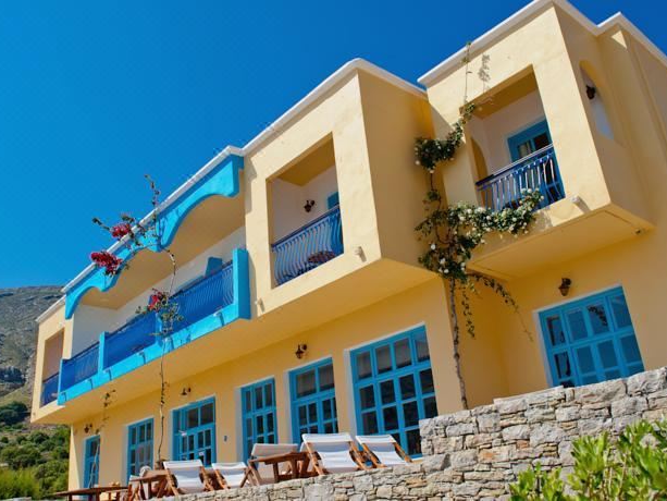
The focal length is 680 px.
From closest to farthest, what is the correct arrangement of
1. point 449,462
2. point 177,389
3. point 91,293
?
point 449,462
point 177,389
point 91,293

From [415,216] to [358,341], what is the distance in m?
2.36

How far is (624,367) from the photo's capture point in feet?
28.6

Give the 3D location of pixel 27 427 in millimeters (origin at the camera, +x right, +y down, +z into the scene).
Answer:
(-22764, 13163, 49901)

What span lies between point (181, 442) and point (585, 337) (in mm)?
9050

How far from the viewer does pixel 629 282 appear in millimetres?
8879

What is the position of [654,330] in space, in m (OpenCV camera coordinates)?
(3.99, 1.00, 8.48)

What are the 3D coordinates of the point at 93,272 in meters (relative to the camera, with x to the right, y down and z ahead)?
(-5.98, 0.55, 16.68)

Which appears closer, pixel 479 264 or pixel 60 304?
pixel 479 264

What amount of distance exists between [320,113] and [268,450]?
207 inches

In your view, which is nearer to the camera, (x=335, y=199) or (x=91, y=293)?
(x=335, y=199)

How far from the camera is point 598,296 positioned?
30.2 feet

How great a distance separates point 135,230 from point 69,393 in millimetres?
4973

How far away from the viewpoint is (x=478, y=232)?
9285 mm

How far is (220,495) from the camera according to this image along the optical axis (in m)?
8.55

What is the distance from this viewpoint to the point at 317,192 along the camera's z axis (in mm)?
13387

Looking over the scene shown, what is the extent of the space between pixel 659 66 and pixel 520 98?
2.10 metres

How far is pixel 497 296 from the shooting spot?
10278 mm

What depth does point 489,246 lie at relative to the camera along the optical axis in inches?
365

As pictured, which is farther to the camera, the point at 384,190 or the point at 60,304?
the point at 60,304

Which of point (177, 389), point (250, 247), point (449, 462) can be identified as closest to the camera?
point (449, 462)

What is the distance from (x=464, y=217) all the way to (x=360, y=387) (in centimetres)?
326

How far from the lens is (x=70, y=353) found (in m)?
17.4
